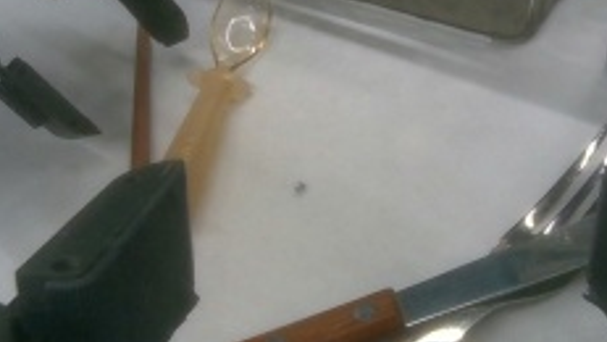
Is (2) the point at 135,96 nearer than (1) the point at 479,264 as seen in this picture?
No

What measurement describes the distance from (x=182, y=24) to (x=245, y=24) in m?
0.034

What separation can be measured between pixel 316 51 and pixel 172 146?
7.6cm

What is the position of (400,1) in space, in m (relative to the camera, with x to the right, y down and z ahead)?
(0.043, -0.074, 0.246)

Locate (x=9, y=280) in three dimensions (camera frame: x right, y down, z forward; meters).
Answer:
(-0.112, 0.042, 0.227)

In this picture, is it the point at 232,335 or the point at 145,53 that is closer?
the point at 232,335

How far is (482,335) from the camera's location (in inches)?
6.23

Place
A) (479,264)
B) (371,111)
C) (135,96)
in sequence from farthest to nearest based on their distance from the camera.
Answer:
(135,96)
(371,111)
(479,264)

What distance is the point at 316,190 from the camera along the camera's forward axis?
8.19 inches

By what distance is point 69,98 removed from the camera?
291 millimetres

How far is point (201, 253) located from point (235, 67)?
0.098m

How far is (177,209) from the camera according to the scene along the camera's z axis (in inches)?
3.63

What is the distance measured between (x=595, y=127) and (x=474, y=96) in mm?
44

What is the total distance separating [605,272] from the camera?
0.087 metres

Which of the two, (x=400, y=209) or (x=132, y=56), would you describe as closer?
(x=400, y=209)

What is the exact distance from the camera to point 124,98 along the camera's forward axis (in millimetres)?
278

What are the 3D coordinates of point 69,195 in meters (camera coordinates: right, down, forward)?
(-0.098, 0.010, 0.246)

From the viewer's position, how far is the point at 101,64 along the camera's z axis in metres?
0.302

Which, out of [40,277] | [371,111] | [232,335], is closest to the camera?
[40,277]

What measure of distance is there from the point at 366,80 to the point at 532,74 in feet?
0.214

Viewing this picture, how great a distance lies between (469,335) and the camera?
0.160 m

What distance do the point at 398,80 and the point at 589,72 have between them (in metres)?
0.072

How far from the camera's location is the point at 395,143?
0.210 metres
